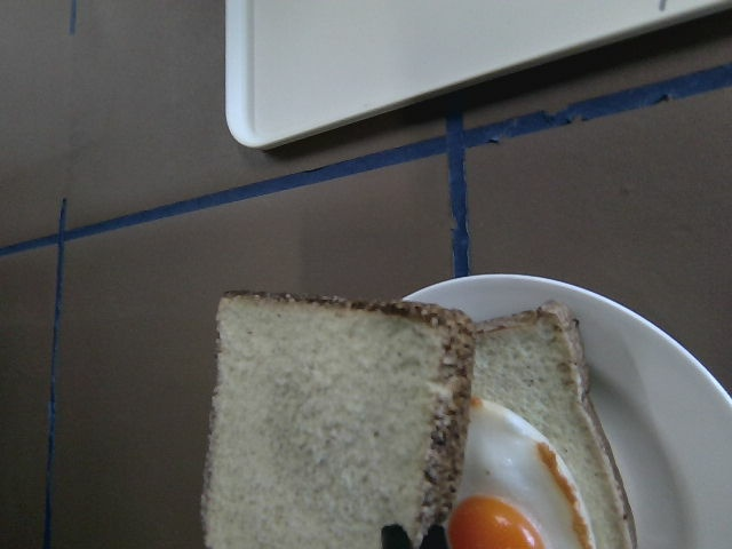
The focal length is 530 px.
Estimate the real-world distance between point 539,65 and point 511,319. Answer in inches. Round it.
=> roughly 5 inches
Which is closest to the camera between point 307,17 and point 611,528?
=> point 611,528
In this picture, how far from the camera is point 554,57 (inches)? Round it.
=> roughly 10 inches
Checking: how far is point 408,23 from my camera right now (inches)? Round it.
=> roughly 12 inches
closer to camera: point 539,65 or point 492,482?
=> point 492,482
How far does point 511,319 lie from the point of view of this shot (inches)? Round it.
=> roughly 9 inches
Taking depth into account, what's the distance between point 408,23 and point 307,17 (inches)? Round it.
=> roughly 3 inches
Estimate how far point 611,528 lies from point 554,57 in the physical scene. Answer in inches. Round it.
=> roughly 8 inches
